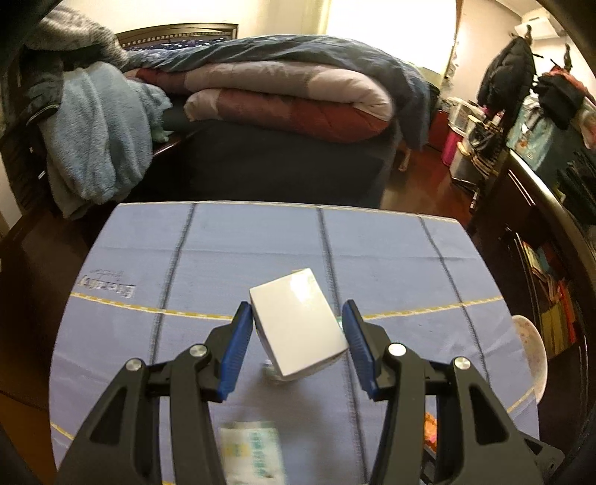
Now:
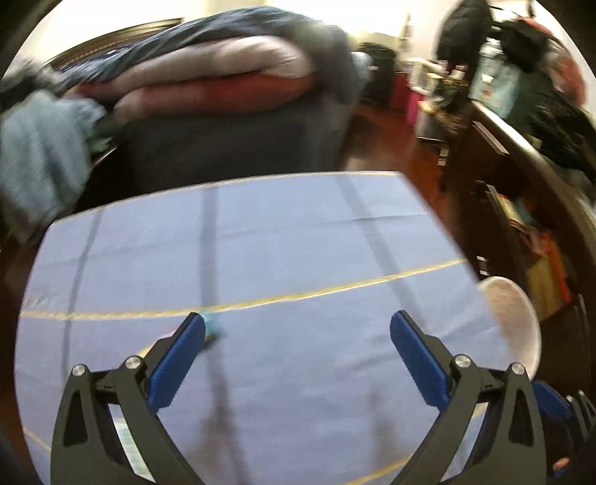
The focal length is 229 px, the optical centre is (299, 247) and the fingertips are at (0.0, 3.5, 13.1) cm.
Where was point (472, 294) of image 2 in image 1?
[508, 323]
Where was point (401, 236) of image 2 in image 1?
[463, 274]
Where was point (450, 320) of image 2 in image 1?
[494, 340]
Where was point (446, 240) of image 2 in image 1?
[493, 281]
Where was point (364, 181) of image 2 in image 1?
[436, 226]
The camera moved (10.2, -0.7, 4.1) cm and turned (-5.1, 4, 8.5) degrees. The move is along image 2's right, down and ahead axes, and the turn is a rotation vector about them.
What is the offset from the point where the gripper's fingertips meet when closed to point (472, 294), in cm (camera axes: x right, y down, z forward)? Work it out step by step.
Same point in image 1: (508, 323)
Lens distortion: too large to triangulate
Estimated depth ≈ 19.5 cm
Right of the camera ≈ 19.1 cm
Down from the camera ≈ 5.1 cm
From the fingertips = (right, down, depth) - fingertips = (19.1, 5.1, 19.5) - (0.0, 3.5, 13.1) = (19.1, 1.6, 6.4) cm
Between the fingers? no
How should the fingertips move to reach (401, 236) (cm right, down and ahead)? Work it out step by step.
Same point in image 1: (463, 274)
Lens distortion: too large to triangulate
Estimated depth ≈ 23.5 cm
Right of the camera ≈ 11.3 cm
Down from the camera ≈ -1.2 cm
From the fingertips = (right, down, depth) - fingertips = (11.3, -1.2, 23.5) - (0.0, 3.5, 13.1) = (11.3, -4.7, 10.4) cm
Between the fingers? no
